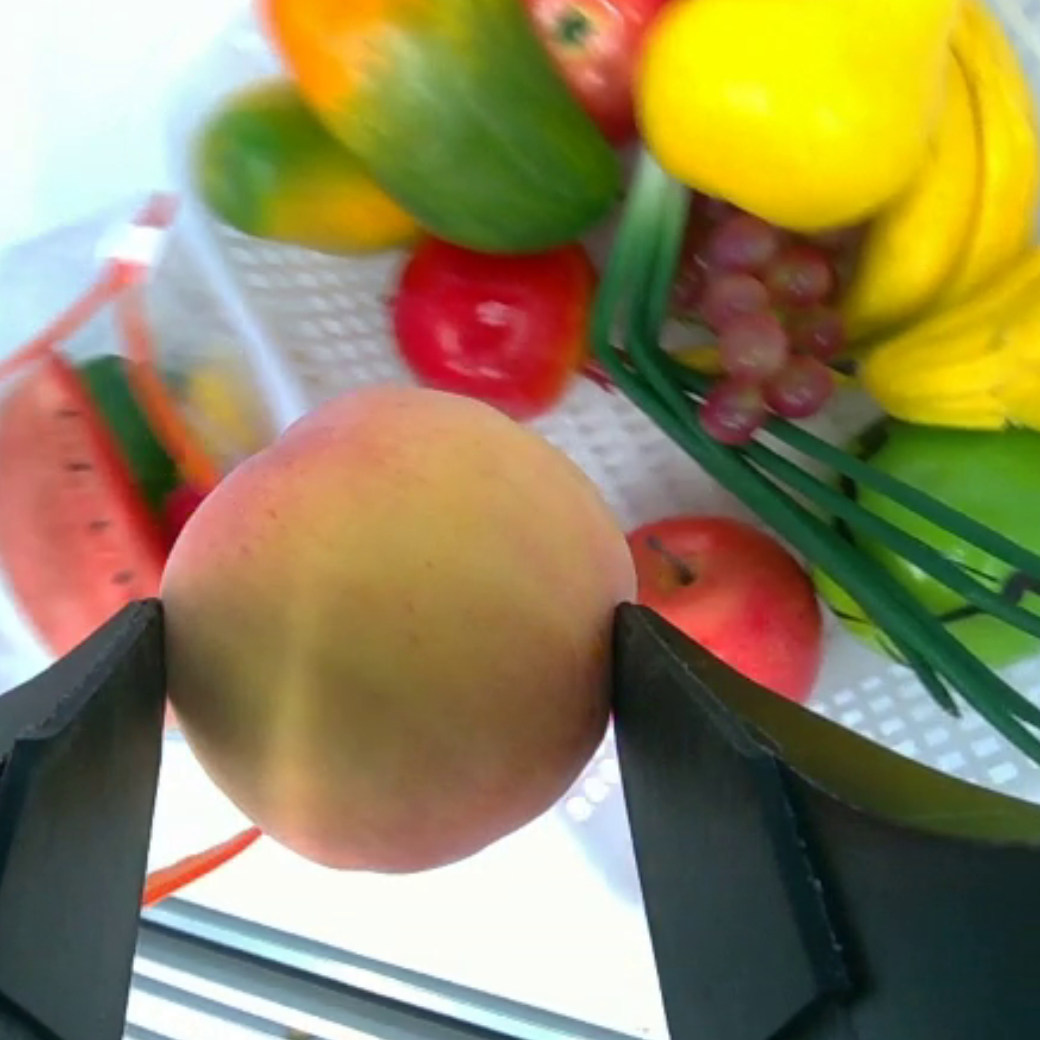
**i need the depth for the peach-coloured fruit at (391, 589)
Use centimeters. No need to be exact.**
13 centimeters

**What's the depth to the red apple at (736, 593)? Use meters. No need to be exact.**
0.29 meters

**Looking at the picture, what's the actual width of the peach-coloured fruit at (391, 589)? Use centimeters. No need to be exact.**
7 centimeters

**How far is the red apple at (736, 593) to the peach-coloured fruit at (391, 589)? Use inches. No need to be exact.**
8 inches

